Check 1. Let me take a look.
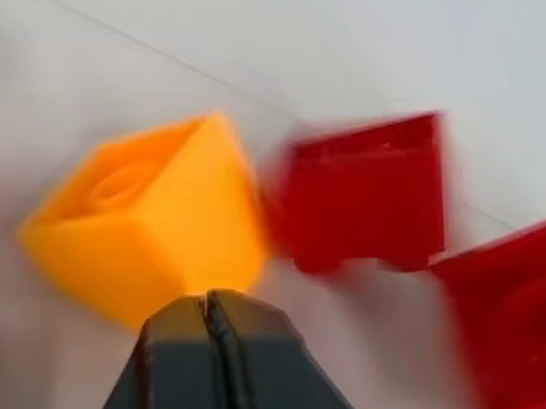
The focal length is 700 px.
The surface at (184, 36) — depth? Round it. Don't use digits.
twenty-two centimetres

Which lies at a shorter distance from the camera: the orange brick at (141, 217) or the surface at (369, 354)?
the orange brick at (141, 217)

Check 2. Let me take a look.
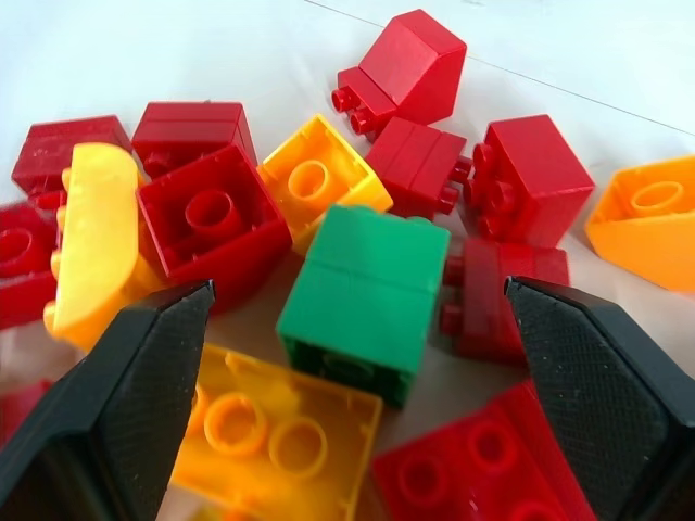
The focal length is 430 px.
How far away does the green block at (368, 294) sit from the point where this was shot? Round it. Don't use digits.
ten centimetres

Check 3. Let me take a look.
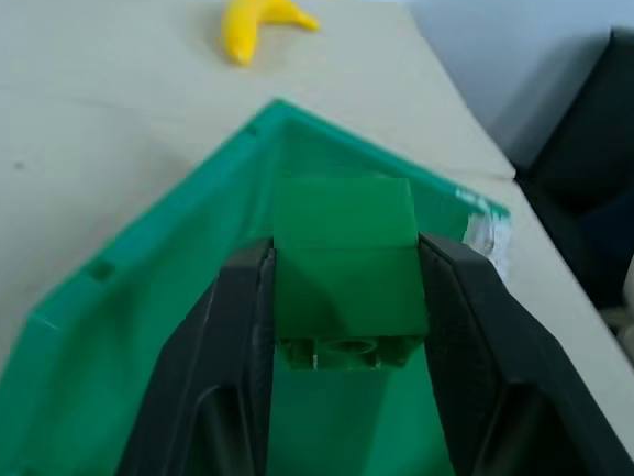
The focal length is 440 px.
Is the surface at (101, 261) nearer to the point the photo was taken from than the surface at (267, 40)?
yes

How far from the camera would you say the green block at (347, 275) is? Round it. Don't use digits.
nine centimetres

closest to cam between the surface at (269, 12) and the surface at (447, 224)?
the surface at (447, 224)

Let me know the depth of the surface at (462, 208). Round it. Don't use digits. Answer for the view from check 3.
twenty-two centimetres

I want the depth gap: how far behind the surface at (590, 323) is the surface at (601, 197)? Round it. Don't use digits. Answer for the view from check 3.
fifty centimetres

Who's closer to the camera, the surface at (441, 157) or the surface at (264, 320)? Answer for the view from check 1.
the surface at (264, 320)

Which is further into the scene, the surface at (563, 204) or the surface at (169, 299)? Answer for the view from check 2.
the surface at (563, 204)

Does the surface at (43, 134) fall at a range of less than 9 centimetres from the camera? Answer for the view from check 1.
no

